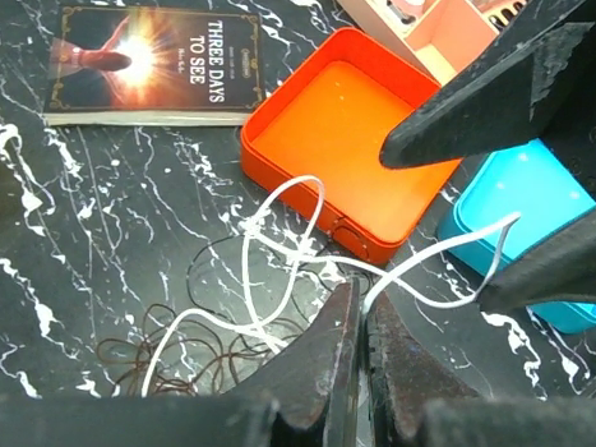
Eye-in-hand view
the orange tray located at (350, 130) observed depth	0.591 meters.
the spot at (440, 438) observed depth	0.035 meters.
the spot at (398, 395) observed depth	0.074 meters.
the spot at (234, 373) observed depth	0.488 meters.
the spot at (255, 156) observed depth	0.514 meters.
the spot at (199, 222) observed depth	0.541 meters.
